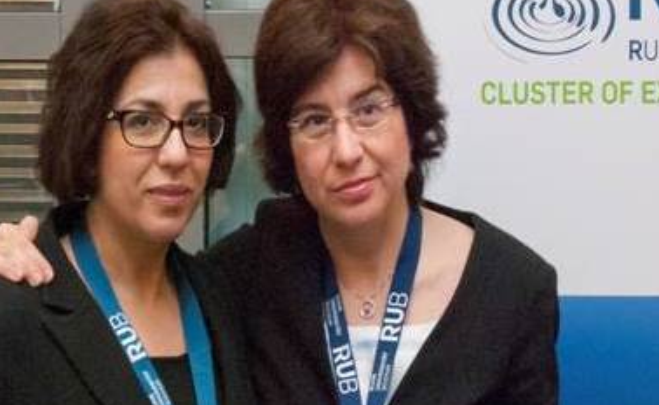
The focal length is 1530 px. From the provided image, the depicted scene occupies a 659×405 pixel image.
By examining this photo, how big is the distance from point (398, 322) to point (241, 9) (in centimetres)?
115

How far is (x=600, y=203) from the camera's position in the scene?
3.11m

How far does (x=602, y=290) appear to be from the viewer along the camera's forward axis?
3.10m

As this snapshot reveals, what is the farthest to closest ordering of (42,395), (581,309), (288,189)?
1. (581,309)
2. (288,189)
3. (42,395)

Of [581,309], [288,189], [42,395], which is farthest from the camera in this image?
[581,309]

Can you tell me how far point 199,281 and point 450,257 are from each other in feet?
1.35

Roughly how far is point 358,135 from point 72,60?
44 centimetres

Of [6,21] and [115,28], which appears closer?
[115,28]

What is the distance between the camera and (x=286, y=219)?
103 inches

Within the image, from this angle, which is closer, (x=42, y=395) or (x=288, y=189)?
(x=42, y=395)

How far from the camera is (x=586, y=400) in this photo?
3.13 metres

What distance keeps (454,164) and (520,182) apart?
0.47 feet

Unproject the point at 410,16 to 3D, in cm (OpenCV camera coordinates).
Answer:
(13, -30, 244)

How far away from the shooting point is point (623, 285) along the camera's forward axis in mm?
3100

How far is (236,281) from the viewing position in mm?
2573

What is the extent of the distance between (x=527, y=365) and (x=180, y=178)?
0.64m

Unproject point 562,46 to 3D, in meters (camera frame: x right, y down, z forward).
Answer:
(0.48, -0.32, 3.13)

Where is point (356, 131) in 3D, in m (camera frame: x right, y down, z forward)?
(0.04, -0.11, 2.36)

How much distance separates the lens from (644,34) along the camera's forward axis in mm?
3111

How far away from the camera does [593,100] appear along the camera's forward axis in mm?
3120

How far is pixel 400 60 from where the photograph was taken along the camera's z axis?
93.7 inches

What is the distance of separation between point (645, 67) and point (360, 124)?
97 centimetres
